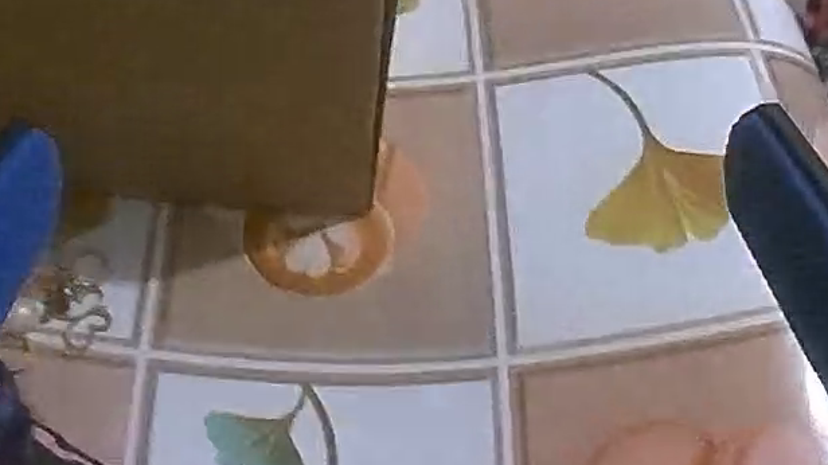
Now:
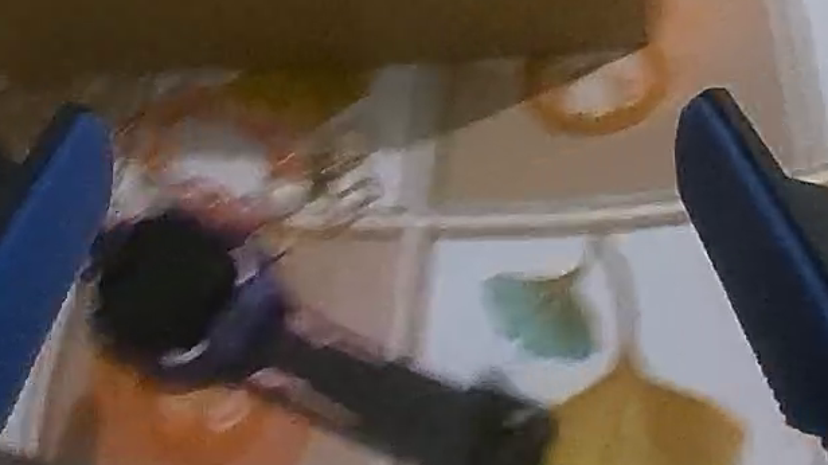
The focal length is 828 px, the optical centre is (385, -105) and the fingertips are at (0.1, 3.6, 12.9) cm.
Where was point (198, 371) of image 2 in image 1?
out of view
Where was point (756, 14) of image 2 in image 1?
[472, 200]
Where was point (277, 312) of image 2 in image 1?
[23, 426]
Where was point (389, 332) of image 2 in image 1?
[122, 453]
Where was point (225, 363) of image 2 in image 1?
out of view
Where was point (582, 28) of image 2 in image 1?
[305, 192]
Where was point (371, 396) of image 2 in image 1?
out of view
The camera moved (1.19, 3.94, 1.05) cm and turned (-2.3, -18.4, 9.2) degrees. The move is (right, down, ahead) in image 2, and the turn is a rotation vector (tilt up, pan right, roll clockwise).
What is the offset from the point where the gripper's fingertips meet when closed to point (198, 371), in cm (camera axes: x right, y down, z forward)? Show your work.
Match in image 1: out of view, so can't triangulate
Depth by eye ≈ 17.0 cm
Right of the camera ≈ -4.5 cm
Down from the camera ≈ 11.3 cm
Offset = (right, down, depth) - fingertips = (-4.5, 11.3, 17.0) - (0.1, 3.6, 12.9) = (-4.6, 7.7, 4.1) cm
Between the fingers? no
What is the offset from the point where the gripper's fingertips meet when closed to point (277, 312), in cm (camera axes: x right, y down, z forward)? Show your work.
Match in image 1: (23, 426)
Lens distortion: too large to triangulate
Depth by eye ≈ 17.8 cm
Right of the camera ≈ -2.6 cm
Down from the camera ≈ 9.9 cm
Offset = (right, down, depth) - fingertips = (-2.6, 9.9, 17.8) - (0.1, 3.6, 12.9) = (-2.7, 6.3, 4.9) cm
Between the fingers? no
